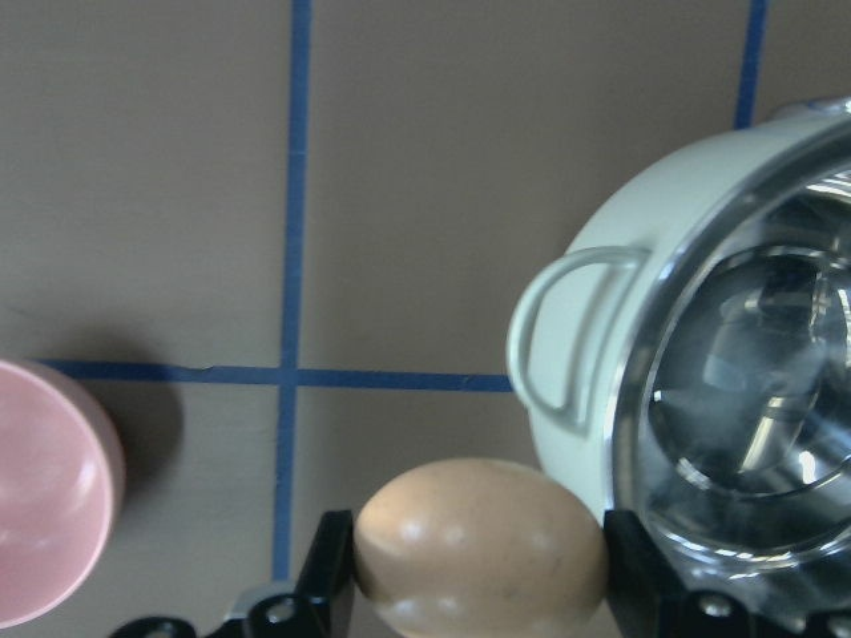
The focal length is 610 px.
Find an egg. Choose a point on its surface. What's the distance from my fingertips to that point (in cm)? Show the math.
Where the fingertips would meet: at (476, 541), depth ~ 16.0 cm
Egg: at (476, 548), depth ~ 12.7 cm
Ahead = object depth - fingertip depth = 12.7 - 16.0 = -3.3 cm
Right of the fingertips ~ -0.2 cm
Down from the fingertips ~ -1.1 cm
Distance = sqrt(ahead**2 + right**2 + down**2) = sqrt((-3.3)**2 + (-0.2)**2 + (-1.1)**2) = 3.5 cm
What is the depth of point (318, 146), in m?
0.320
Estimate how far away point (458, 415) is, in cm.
34.7
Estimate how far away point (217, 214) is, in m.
0.323
